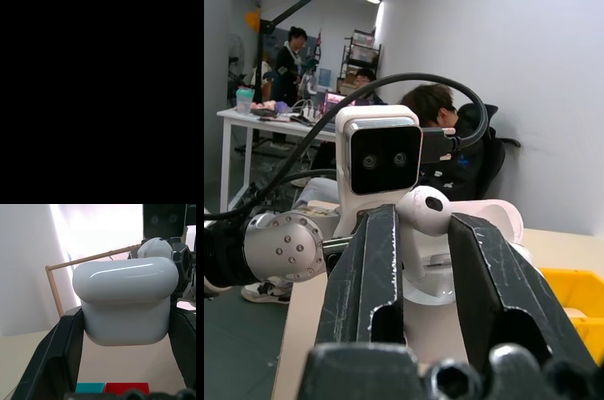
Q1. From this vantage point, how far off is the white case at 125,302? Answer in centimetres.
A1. 7.9 cm

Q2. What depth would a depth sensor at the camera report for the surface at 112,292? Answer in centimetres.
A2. 7.4 cm

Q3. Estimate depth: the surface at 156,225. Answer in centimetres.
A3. 15.5 cm

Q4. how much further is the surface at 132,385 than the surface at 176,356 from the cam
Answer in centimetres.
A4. 18.0 cm

